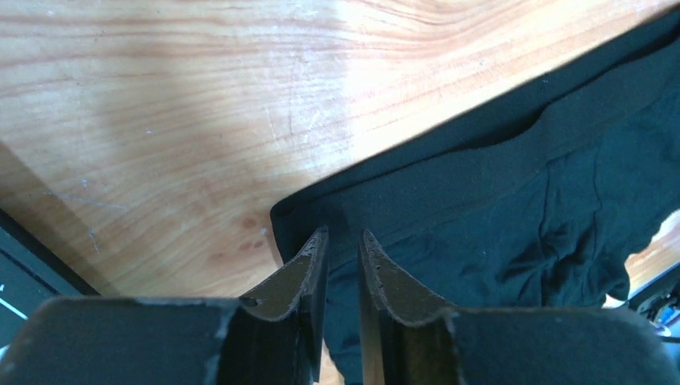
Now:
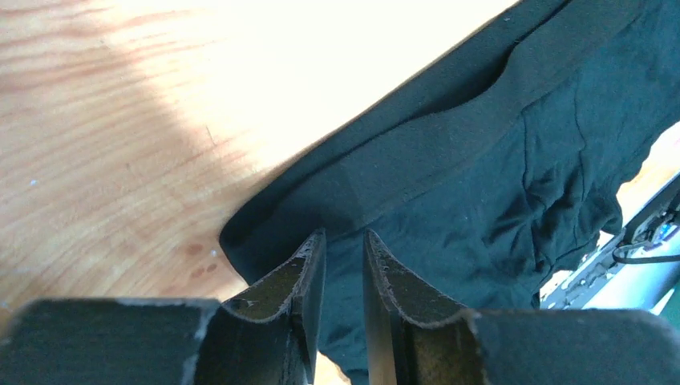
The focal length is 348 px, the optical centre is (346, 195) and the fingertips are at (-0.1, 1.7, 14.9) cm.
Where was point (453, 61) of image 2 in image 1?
[494, 107]
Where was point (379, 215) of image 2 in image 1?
[411, 234]
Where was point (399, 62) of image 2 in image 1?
[451, 99]
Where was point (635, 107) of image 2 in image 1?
[650, 182]
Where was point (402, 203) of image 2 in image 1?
[431, 226]
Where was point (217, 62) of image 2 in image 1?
[311, 65]
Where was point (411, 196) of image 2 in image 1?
[440, 222]
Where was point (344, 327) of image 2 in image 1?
[356, 335]
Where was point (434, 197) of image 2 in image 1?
[459, 226]
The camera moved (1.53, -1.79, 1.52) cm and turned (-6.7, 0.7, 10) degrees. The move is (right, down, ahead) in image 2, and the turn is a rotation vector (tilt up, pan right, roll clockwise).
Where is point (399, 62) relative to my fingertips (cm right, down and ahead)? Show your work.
Same point in image 1: (451, 99)
Lens distortion: small
Corrected for the turn = (451, 99) rotated by (6.7, -0.7, -10) degrees = (428, 37)
Shift in x = 428 - 399 = 29 px
Pixels from centre = 428 - 346 = 82 px
Depth = (focal length * move right - pixels from centre * move ahead) / shift = (348 * 1.53 - 82 * 1.52) / 29 = (532.44 - 124.64) / 29 = 407.8 / 29 = 14.1 cm
Right of the camera = (x - centre x) * depth / focal length = (399 - 346) * 14.1 / 348 = 2.1 cm
Down from the camera = (y - centre y) * depth / focal length = (62 - 195) * 14.1 / 348 = -5.4 cm
Offset = (right, down, depth) - fingertips = (2.1, -5.4, 14.1) - (-0.1, 1.7, 14.9) = (2.2, -7.1, -0.8) cm
Would closing now pinch that exact spot? no
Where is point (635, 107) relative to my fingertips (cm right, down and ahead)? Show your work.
Same point in image 1: (650, 182)
Lens distortion: small
Corrected for the turn = (650, 182) rotated by (6.7, -0.7, -10) degrees = (638, 88)
Shift in y = 88 - 107 = -19 px
Pixels from centre = 88 - 195 = -107 px
Depth = (focal length * move down - pixels from centre * move ahead) / shift = (348 * (-1.79) - (-107) * 1.52) / (-19) = (-622.92 - (-162.64)) / (-19) = -460.28 / (-19) = 24.2 cm
Right of the camera ~ 20.4 cm
Down from the camera ~ -6.2 cm
Offset = (right, down, depth) - fingertips = (20.4, -6.2, 24.2) - (-0.1, 1.7, 14.9) = (20.5, -7.9, 9.3) cm
Would closing now pinch that exact spot? no
